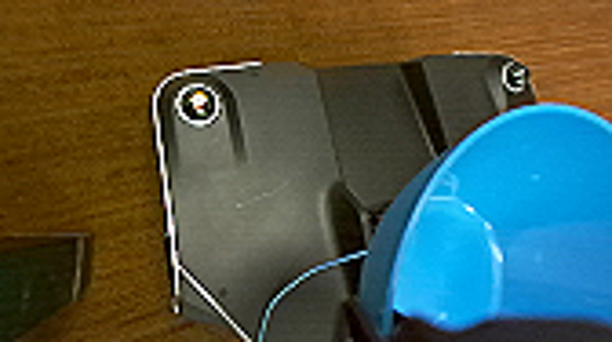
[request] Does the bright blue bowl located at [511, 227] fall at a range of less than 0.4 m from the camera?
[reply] Yes.
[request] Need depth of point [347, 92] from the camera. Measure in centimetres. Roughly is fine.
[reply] Roughly 55 cm.
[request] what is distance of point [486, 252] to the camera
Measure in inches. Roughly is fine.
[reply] Roughly 8 in.
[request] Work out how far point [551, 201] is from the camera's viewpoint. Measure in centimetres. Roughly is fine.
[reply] Roughly 18 cm.
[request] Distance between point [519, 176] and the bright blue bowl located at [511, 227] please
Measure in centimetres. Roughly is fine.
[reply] Roughly 4 cm.
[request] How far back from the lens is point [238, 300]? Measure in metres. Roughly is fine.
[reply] Roughly 0.38 m.
